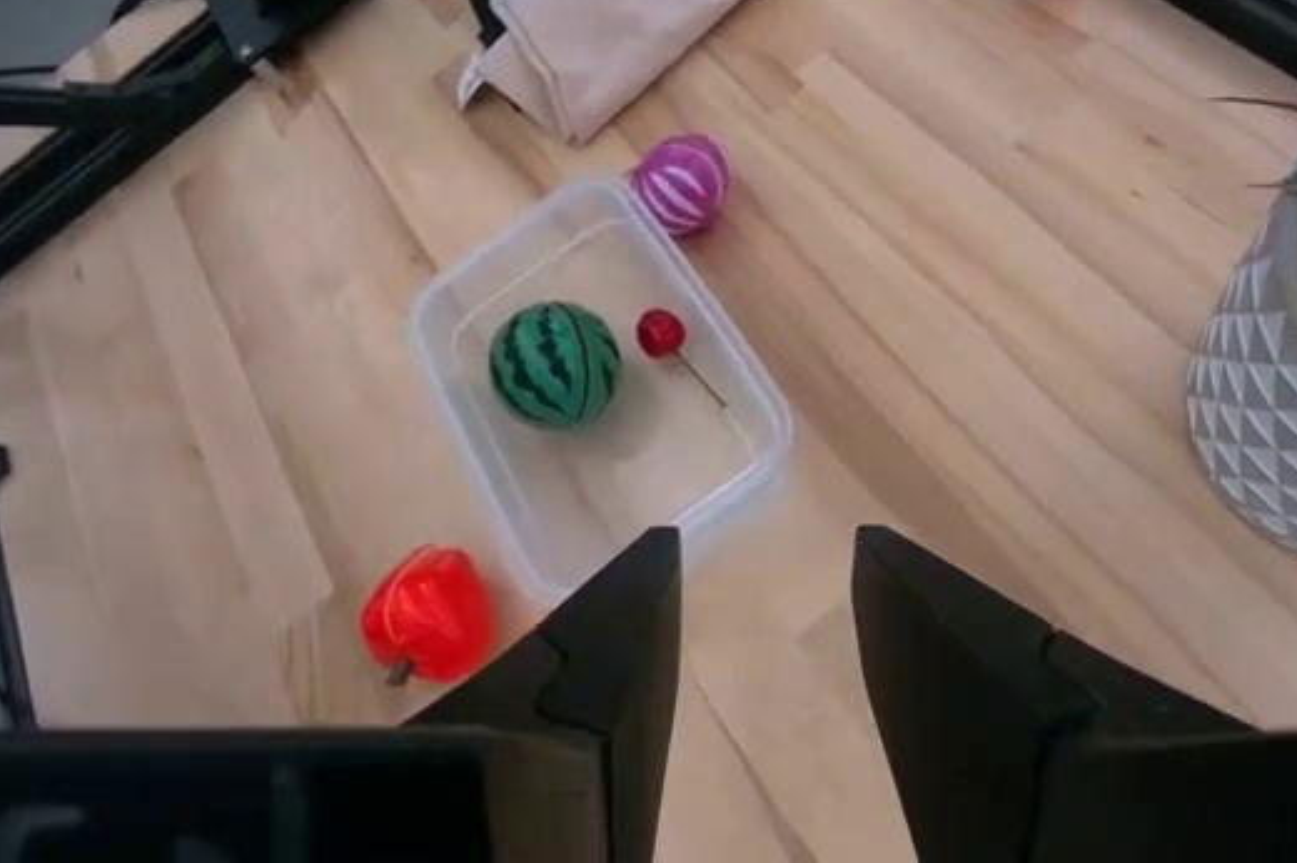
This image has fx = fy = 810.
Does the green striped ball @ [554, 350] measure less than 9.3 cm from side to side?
yes
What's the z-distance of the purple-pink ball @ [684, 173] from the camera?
It's about 40.2 cm away.
